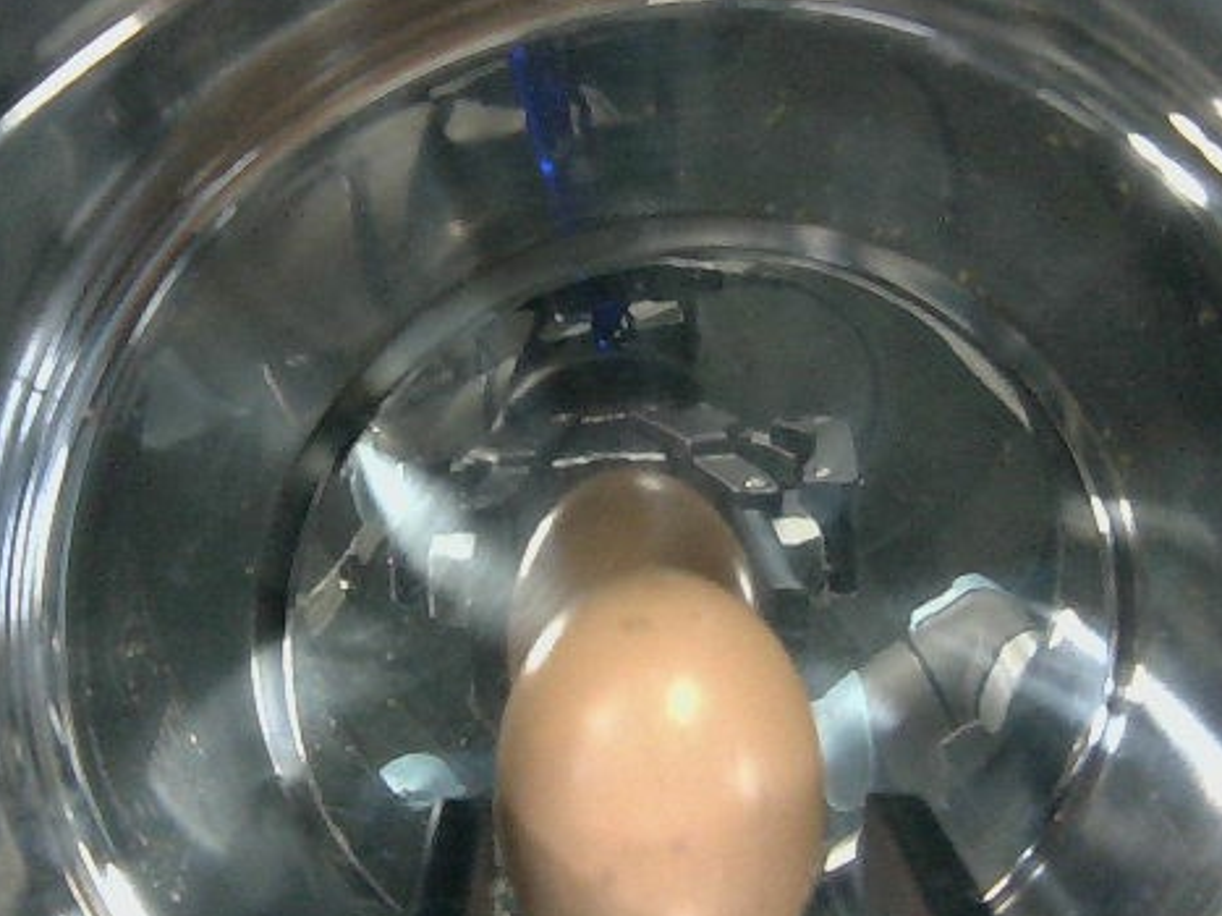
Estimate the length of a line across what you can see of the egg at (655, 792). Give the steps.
Actual size ≈ 3.6 cm
Endpoints: (501, 808), (821, 775)
Apparent size = √((821 − 501)² + (808 − 775)²) = 322 px
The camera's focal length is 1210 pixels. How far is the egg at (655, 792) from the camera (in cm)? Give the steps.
Depth = focal length × actual size / apparent size = 1210 × 3.6 / 322 = 13.5 cm
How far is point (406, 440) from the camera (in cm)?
18.6
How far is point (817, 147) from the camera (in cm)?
17.0
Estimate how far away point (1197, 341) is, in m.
0.173
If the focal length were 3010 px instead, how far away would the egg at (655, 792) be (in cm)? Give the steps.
Depth = focal length × actual size / apparent size = 3010 × 3.6 / 322 = 33.7 cm
